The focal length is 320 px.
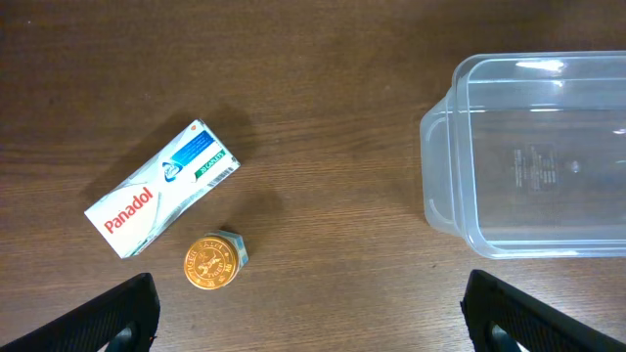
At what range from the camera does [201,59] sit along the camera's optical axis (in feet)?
1.00

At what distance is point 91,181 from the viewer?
28.9cm

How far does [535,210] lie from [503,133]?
7.9cm

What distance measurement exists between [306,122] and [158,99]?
14.1 cm

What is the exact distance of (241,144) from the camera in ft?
0.97

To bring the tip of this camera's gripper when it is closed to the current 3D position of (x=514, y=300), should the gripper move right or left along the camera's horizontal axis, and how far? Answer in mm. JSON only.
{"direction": "right", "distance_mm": 48}

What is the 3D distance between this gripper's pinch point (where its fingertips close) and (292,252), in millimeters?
197

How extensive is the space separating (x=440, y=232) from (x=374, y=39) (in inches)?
7.72

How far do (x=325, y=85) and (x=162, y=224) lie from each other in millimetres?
191

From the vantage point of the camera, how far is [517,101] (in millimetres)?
294

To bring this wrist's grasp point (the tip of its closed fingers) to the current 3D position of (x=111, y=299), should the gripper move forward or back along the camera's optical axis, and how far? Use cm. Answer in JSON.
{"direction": "back", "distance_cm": 2.0}

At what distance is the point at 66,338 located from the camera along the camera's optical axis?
0.06m

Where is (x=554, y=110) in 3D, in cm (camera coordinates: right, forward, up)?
(23.5, 30.7, 6.5)

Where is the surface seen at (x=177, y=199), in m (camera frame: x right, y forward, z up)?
(-0.112, 0.259, -0.019)

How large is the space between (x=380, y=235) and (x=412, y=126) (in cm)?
10.7

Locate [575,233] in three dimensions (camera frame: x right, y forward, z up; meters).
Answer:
(0.248, 0.298, -0.053)

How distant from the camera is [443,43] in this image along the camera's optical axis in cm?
31.3

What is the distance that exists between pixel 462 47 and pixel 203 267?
1.020ft

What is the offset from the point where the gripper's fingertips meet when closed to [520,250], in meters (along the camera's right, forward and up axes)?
(0.132, 0.105, -0.013)

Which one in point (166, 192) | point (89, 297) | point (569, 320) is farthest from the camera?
point (89, 297)

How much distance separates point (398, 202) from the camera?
295 mm

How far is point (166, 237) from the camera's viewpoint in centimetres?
28.6

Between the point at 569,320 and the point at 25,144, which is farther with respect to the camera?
the point at 25,144

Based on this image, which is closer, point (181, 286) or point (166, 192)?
point (166, 192)

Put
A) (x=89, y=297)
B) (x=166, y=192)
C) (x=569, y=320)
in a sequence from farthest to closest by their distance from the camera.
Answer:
(x=89, y=297) → (x=166, y=192) → (x=569, y=320)

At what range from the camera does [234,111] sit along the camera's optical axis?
299 millimetres
